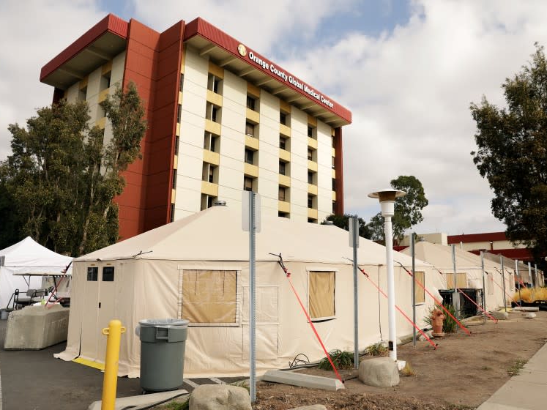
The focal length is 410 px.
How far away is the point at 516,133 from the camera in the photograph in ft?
105

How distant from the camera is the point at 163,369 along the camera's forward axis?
22.7 feet

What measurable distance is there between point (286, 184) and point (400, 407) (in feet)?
116

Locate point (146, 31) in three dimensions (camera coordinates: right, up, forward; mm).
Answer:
(-10350, 14226, 33699)

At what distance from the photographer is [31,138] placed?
1077 inches

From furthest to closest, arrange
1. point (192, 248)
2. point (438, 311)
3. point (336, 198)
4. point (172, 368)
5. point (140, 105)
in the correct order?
point (336, 198) → point (140, 105) → point (438, 311) → point (192, 248) → point (172, 368)

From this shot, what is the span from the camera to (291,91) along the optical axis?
40.8 m

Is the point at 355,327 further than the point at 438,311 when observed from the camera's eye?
No

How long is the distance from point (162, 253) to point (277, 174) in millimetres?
30633

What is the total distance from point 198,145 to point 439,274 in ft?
67.8

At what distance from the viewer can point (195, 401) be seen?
5.61 meters

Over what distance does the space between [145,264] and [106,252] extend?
8.78 feet

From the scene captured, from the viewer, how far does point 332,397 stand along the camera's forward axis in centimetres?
648

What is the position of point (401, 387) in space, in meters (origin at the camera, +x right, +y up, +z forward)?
(2.26, -3.23, 7.14)

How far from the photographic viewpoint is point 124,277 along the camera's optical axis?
9.50m

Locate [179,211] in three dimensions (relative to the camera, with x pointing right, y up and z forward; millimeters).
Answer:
(-7181, -529, 31291)

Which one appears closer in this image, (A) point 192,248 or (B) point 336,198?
(A) point 192,248

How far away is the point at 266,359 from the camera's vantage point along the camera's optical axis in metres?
9.03

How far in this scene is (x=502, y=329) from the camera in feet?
46.9

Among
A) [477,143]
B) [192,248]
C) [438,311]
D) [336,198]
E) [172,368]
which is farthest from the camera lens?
[336,198]

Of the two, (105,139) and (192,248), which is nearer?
(192,248)

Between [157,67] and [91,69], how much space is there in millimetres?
7442

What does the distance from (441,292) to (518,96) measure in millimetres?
22174
